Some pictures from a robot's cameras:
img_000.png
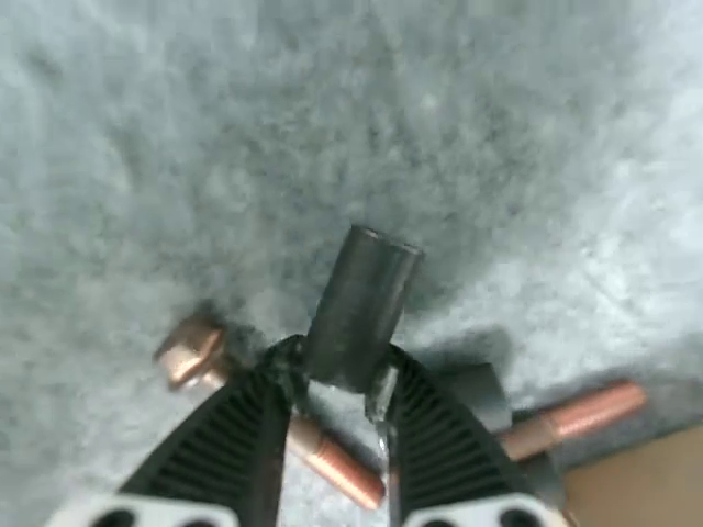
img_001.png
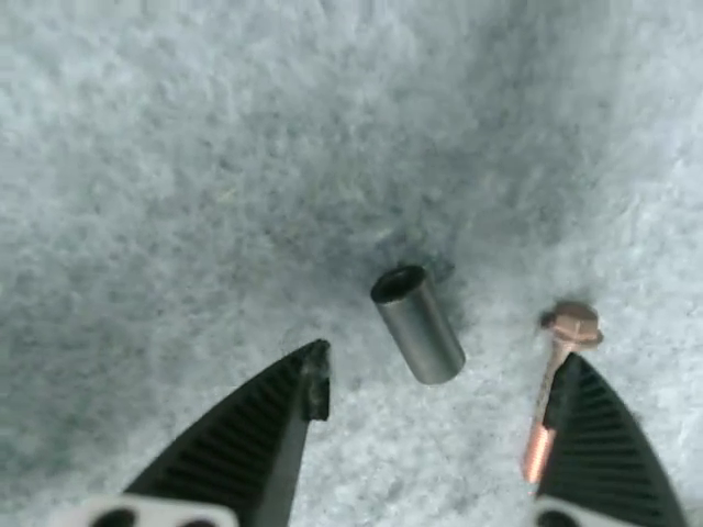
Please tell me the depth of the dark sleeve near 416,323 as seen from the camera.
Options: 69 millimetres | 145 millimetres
145 millimetres
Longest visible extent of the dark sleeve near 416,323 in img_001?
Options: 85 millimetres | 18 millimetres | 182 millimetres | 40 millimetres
40 millimetres
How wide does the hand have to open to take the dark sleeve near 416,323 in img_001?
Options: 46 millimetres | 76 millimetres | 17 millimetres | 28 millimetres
17 millimetres
